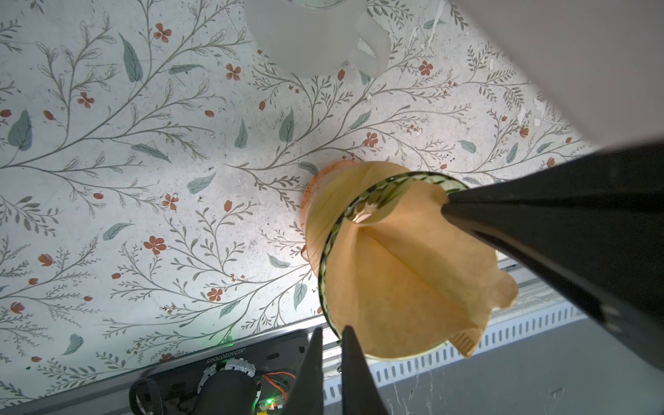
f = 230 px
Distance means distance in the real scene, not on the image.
The straight-line distance between point (215, 348) and point (166, 222) is 15 centimeters.
Seen from the camera, point (514, 24) lies at a depth of 25 centimeters.
Point (215, 348) lies at roughly 28 centimeters from the camera.
The estimated depth of point (331, 108) from the camera is 24 centimeters.
Point (514, 24) and point (183, 125) sit about 35 centimeters from each other.
The range from the camera to point (166, 222) is 24 centimeters.
The depth of point (80, 329) is 25 centimeters.
